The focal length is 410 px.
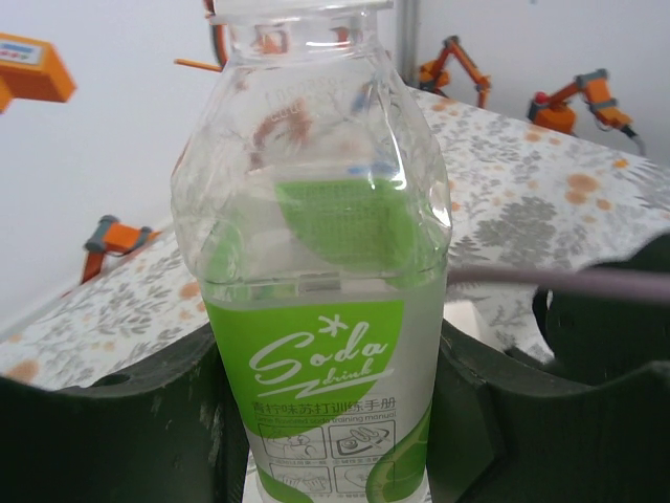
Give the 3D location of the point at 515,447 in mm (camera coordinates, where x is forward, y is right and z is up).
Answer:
(57, 26, -27)

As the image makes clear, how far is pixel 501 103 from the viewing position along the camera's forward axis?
0.871 meters

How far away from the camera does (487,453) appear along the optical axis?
6.6cm

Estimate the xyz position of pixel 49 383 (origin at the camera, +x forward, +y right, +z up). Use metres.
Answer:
(0.497, -0.345, -0.160)

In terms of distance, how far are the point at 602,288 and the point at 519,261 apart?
0.405 meters

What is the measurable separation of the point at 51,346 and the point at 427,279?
1.986 ft

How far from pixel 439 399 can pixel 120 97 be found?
0.608m

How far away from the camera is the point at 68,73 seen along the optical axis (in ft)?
1.645

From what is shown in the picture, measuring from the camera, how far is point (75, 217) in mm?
584

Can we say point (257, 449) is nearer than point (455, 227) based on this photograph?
Yes

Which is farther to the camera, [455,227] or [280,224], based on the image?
[455,227]

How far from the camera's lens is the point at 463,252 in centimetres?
57.5

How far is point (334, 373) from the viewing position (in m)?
0.085

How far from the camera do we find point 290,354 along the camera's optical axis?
0.272ft

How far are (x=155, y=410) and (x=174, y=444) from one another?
0.036 feet

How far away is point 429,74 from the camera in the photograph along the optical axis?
952 millimetres

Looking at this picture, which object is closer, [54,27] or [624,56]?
[54,27]
